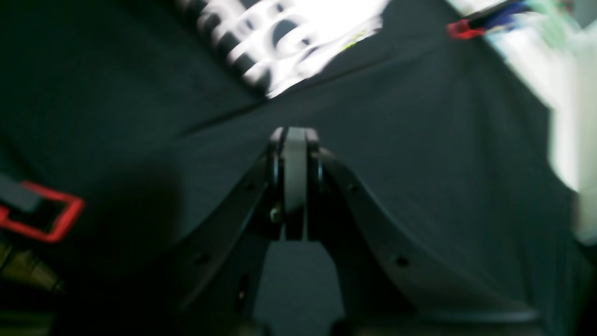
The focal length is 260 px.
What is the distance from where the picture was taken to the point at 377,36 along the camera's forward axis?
15.44 inches

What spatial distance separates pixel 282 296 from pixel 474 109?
0.422m

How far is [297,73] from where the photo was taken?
0.291 m

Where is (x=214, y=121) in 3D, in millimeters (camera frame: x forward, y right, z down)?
(233, -75, -42)

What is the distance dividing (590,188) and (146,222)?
2.337ft

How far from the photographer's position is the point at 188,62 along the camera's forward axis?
0.809ft

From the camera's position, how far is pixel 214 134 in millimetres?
228

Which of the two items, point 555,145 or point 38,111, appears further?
point 555,145

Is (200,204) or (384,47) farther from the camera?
(384,47)

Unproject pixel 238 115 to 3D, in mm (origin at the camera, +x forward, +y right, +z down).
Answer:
(245, -57, -50)

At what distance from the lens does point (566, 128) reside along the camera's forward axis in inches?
21.56

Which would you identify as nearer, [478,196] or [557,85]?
[478,196]

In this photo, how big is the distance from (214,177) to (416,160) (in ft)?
0.786

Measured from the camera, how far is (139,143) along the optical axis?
0.660 feet

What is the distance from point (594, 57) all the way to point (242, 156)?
104.0 cm

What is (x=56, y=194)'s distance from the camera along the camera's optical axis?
0.551 feet

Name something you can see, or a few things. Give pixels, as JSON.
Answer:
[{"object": "shirt", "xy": [290, 36]}]

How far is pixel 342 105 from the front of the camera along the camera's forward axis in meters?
0.304
